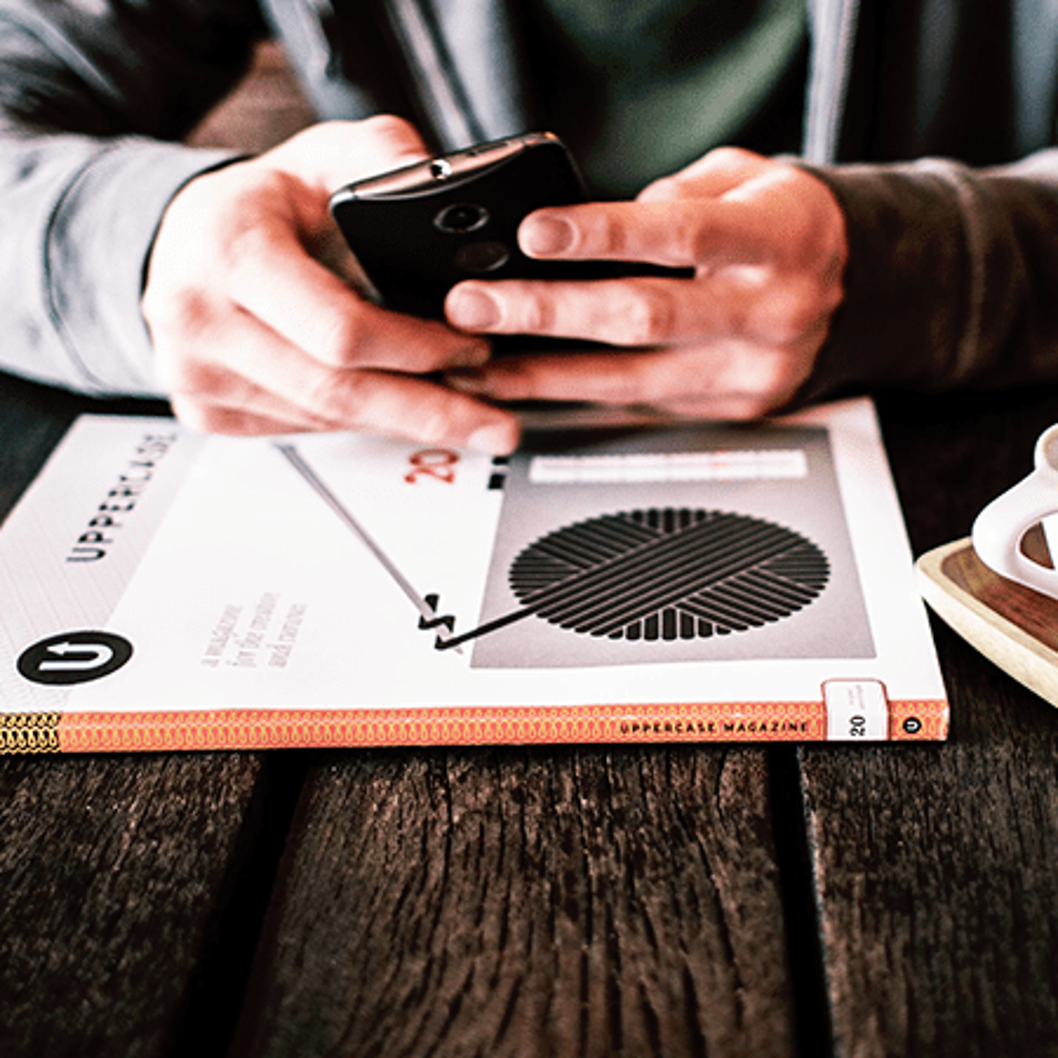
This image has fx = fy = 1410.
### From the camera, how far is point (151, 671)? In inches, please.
15.4 inches.

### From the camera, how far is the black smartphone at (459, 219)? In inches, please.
17.6 inches.

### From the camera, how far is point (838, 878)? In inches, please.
13.2 inches.

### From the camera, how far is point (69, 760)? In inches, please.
14.9 inches.

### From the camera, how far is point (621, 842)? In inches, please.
13.7 inches.

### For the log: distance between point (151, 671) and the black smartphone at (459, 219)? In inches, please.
6.6 inches.

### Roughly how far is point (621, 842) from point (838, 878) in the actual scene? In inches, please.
2.1 inches.

